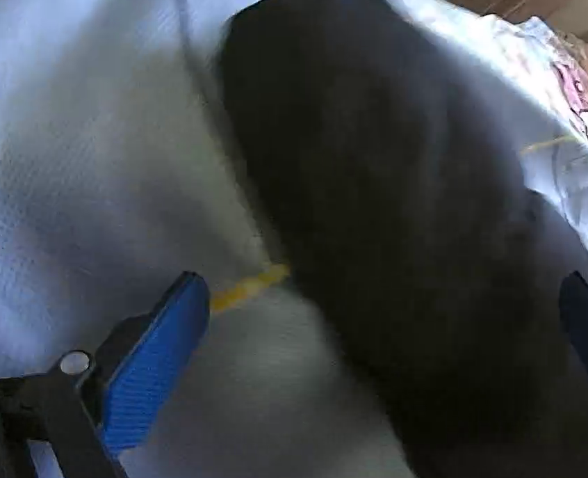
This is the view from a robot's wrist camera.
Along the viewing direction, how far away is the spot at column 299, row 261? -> approximately 16.2 centimetres
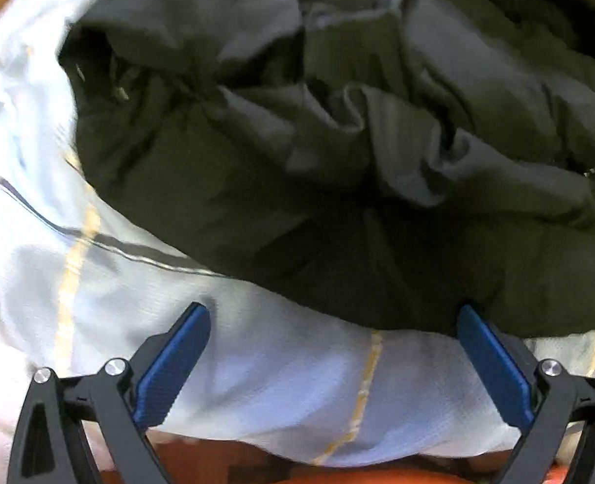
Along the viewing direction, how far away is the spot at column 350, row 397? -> approximately 11.4 centimetres
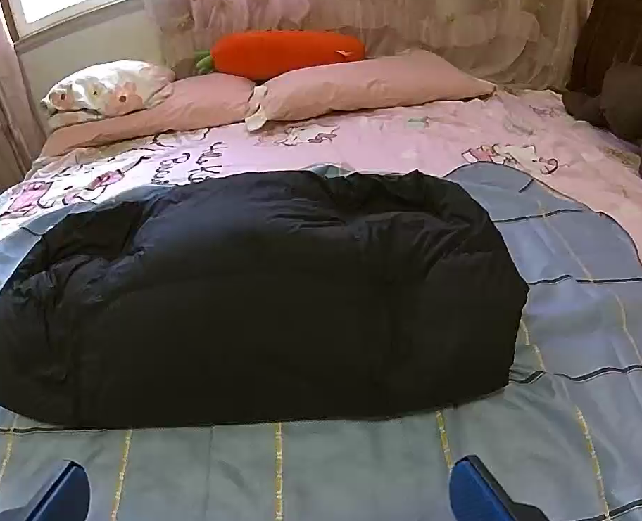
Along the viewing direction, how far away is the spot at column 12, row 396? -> approximately 36.9 centimetres
